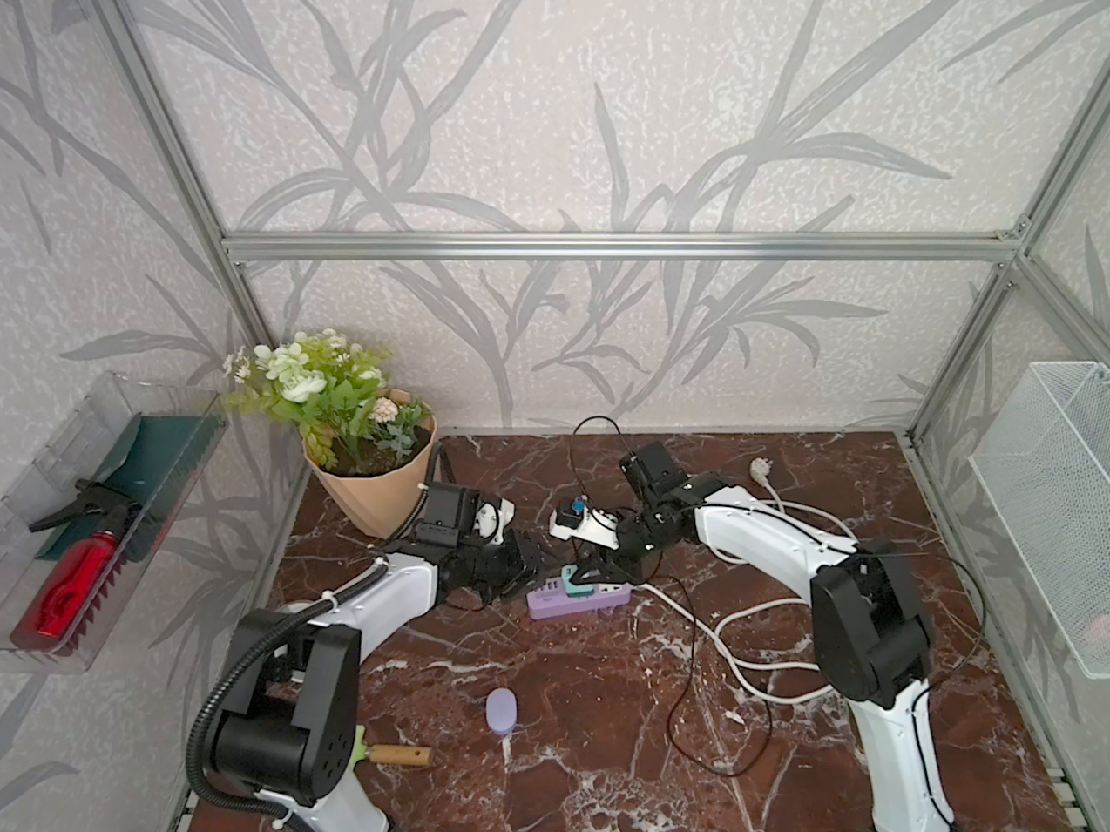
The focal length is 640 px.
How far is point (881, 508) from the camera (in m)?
1.121
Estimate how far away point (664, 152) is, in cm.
88.2
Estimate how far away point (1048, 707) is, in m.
0.937
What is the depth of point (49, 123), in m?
0.680
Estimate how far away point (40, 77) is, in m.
0.670
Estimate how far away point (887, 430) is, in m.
1.253
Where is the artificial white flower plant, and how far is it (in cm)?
(331, 387), 88.7 cm
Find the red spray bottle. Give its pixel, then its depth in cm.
(75, 577), 61.3 cm
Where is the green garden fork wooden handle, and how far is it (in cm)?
(397, 754), 83.2 cm
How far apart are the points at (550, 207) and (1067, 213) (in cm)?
72.8
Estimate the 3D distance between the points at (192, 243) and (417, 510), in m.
0.550
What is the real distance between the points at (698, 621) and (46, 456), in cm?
82.5
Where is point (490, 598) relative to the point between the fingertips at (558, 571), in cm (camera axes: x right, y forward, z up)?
-8.6, -5.7, -3.0
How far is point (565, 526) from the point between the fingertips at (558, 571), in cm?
10.9
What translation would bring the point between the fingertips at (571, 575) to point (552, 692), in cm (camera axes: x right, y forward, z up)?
-2.7, -1.1, -16.4
